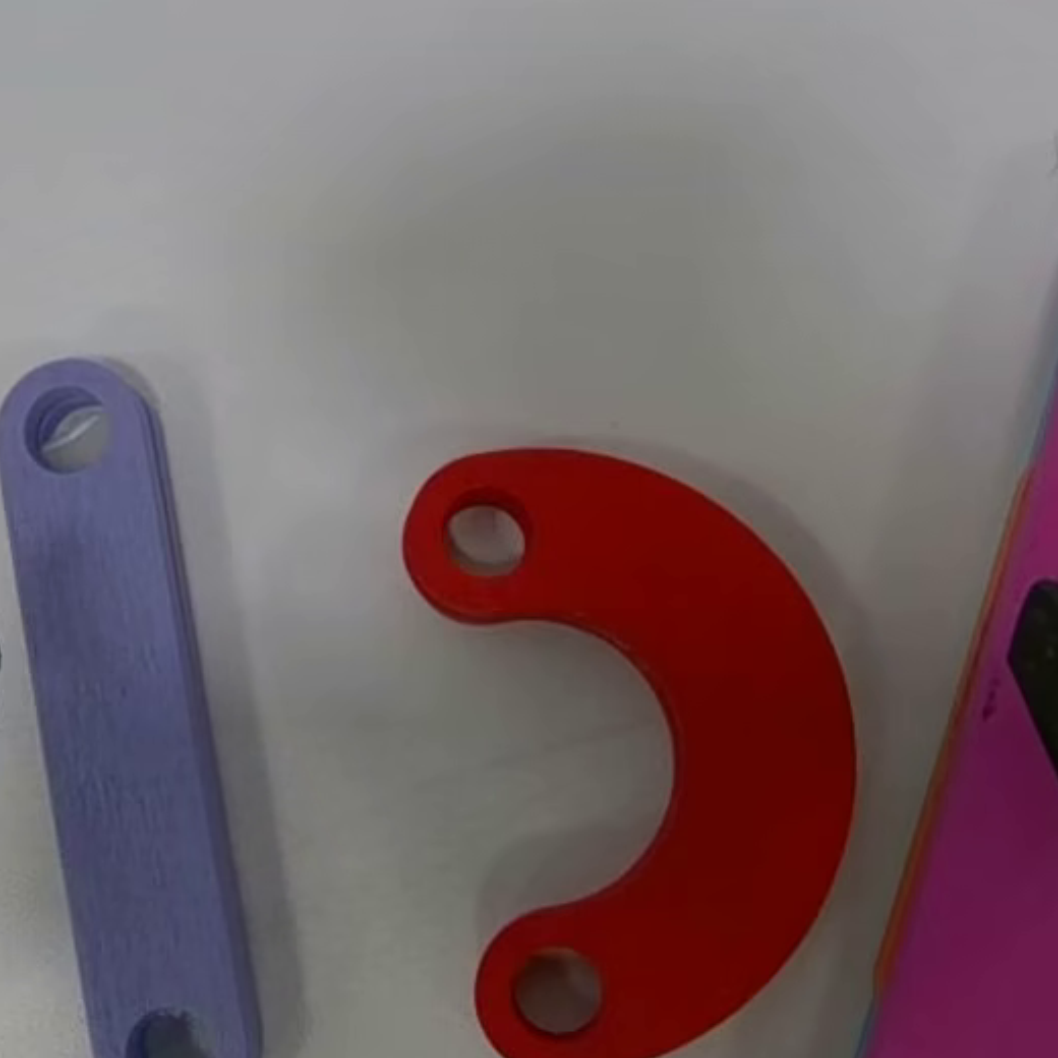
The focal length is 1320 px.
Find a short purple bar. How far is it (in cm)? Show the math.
Pixel: (127, 743)
Edges: (44, 757), (213, 730)
Apparent span = √((213 - 44)² + (757 - 730)²) = 171 px
Physical span ≈ 2.0 cm
Depth = focal length · physical span / apparent span = 1320 · 2.0 / 171 = 15.4 cm
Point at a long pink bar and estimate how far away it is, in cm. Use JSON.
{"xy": [997, 894], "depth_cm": 13.6}
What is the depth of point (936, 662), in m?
0.147
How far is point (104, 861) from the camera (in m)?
0.148
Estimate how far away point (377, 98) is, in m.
0.161
